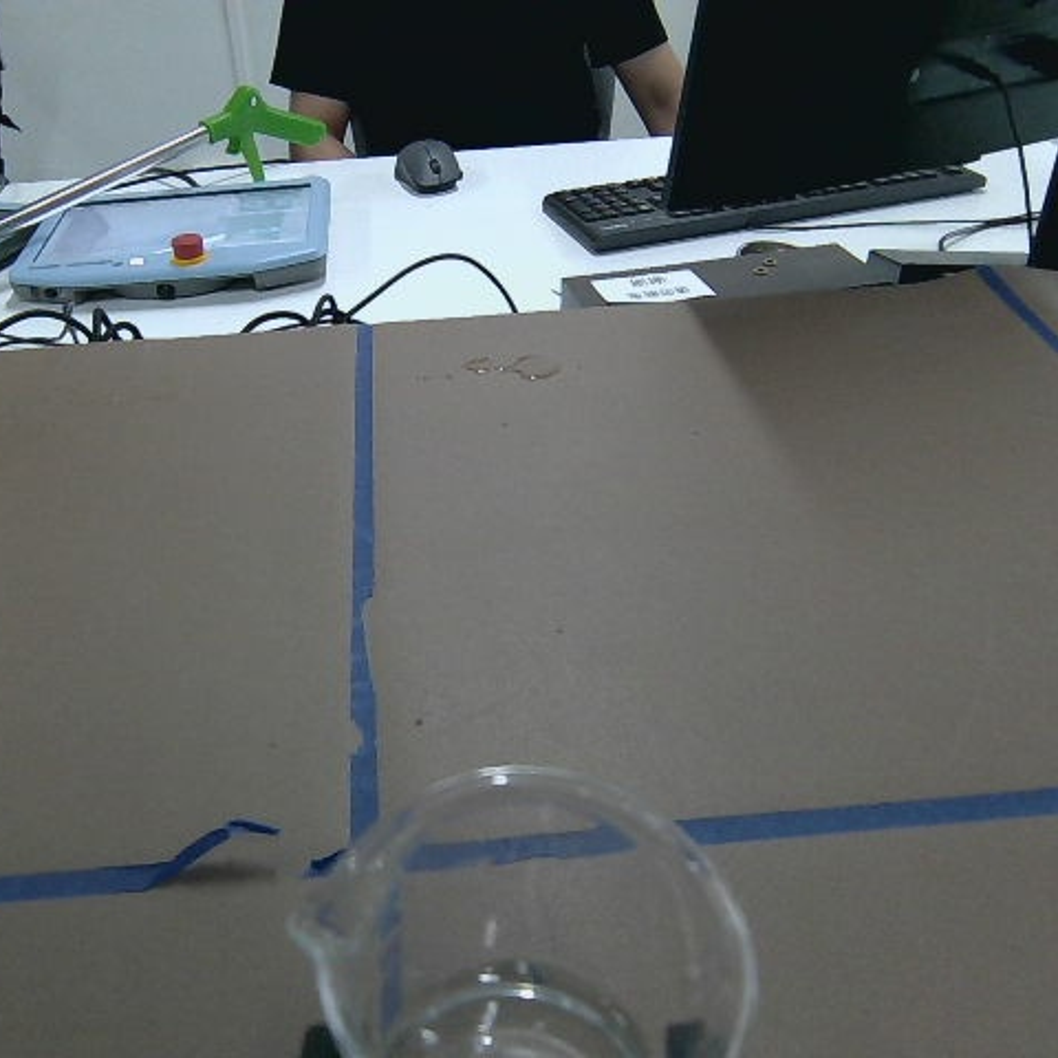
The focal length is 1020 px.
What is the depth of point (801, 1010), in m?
0.29
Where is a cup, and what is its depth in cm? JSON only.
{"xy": [525, 915], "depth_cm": 29.1}
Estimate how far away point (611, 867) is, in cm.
30.5
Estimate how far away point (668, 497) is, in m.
0.49
